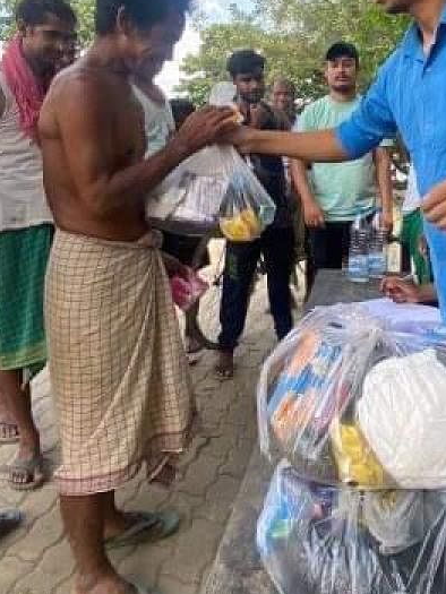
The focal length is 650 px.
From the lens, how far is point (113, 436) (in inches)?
91.0

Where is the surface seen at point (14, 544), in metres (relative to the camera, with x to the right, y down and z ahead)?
(-0.82, 0.96, 3.04)

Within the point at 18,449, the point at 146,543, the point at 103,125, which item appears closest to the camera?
the point at 103,125

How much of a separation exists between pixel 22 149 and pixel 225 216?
5.10ft

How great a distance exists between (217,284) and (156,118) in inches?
137

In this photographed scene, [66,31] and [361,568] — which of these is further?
[66,31]

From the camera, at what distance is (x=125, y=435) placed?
7.60 feet

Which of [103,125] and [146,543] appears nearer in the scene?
[103,125]

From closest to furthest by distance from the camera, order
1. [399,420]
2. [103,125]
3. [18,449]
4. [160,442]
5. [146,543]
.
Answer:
[399,420]
[103,125]
[160,442]
[146,543]
[18,449]

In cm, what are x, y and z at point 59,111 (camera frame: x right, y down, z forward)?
(-51, -59, 203)

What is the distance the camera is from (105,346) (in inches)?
88.9

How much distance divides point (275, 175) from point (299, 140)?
8.88 ft

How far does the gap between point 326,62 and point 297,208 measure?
1.13 m

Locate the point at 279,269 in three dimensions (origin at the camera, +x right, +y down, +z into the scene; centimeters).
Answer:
(40, -21, 456)

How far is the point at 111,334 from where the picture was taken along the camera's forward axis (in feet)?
7.40

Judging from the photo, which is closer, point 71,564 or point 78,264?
point 78,264

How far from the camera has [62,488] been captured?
2349 mm

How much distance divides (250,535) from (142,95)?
1.89 meters

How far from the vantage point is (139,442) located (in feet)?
7.73

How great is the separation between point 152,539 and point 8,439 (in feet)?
4.17

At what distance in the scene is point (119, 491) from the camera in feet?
10.9

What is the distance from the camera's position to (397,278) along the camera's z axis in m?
2.39

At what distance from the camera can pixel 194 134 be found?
2.00 metres
